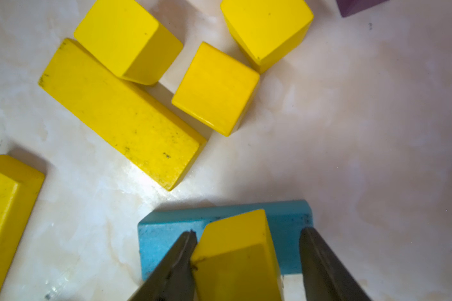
A scanner reads this picture one horizontal line at a time, beginning with the top line. Which of the yellow block located at 114,107 or the yellow cube located at 120,33 does it reach first?
The yellow cube
Is it accurate to tell a viewer of this photo that the yellow bar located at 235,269 sits on the right side of the yellow block located at 114,107?
Yes
If y grows downward from the top of the photo, does the yellow cube located at 120,33 have a smaller y than the yellow block located at 114,107?
Yes
Which would survive longer if the image were gradually cropped from the right: the yellow bar or the yellow cube located at 120,33?
The yellow cube
